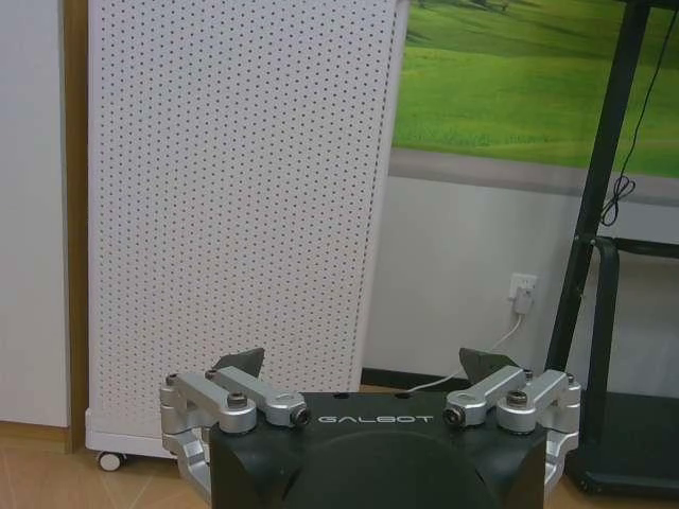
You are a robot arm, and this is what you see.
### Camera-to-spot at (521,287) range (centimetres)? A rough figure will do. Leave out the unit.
130

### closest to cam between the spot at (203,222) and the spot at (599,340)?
spot at (203,222)

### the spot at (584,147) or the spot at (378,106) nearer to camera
spot at (378,106)

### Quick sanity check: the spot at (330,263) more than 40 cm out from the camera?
yes

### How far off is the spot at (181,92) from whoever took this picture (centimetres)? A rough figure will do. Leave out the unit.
73

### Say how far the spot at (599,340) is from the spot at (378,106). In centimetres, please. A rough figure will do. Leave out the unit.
81

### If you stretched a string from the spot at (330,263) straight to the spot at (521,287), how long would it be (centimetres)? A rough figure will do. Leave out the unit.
78

